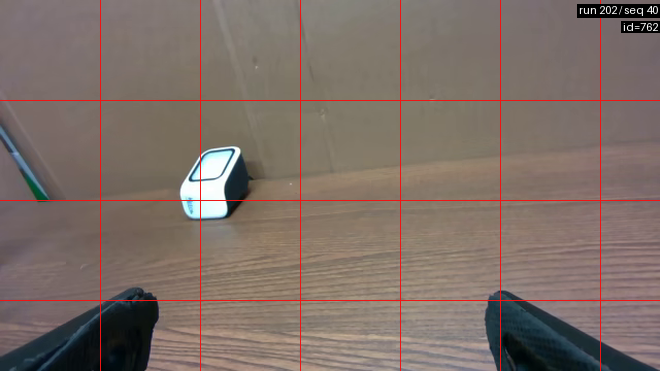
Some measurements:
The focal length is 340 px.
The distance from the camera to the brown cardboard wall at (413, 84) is 55.6 centimeters.
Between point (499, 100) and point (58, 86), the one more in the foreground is point (499, 100).
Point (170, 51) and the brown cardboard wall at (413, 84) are 45.5 centimeters apart.
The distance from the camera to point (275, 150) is 67.1 centimeters.
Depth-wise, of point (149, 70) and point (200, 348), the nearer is point (200, 348).
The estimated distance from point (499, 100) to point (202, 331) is 53.6 centimeters.
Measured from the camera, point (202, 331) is 35.0 centimeters away.
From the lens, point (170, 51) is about 62.9 centimeters away.
